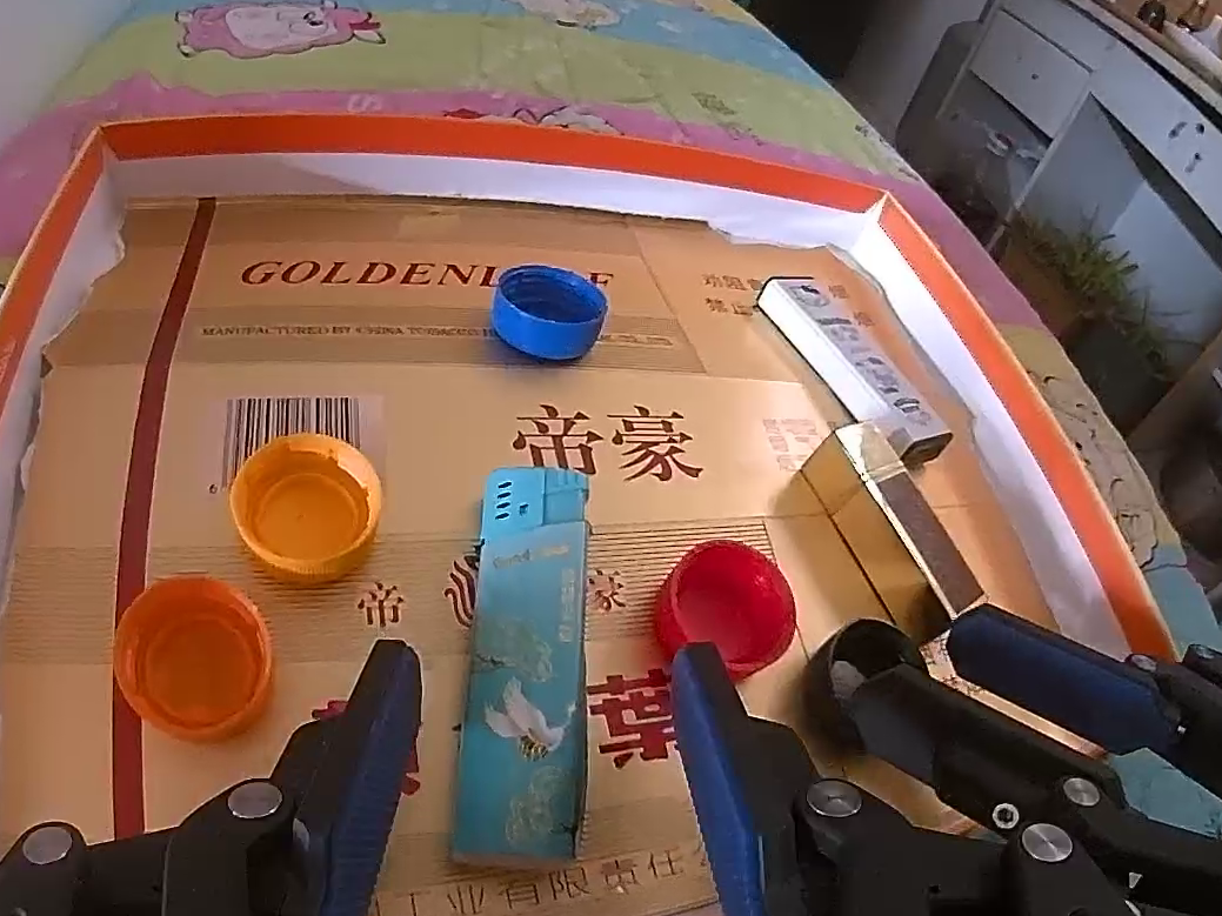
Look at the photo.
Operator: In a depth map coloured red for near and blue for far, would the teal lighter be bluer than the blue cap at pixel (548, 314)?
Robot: no
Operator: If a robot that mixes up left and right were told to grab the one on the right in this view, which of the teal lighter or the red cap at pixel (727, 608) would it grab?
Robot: the teal lighter
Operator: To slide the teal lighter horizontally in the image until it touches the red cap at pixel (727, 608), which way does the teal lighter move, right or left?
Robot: right
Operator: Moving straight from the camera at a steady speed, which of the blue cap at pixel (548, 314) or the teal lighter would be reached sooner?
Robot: the teal lighter
